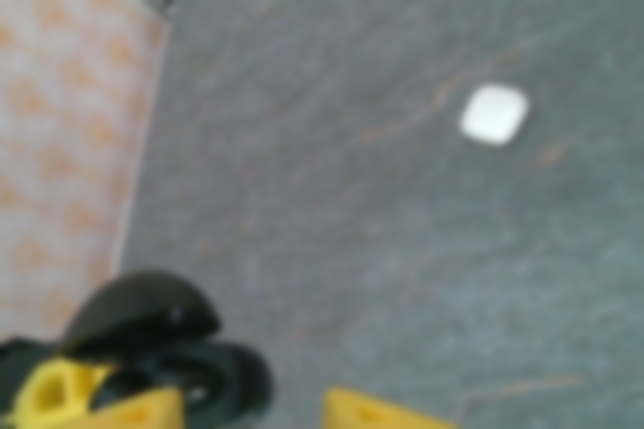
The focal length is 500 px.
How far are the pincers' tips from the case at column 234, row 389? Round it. ~2 cm
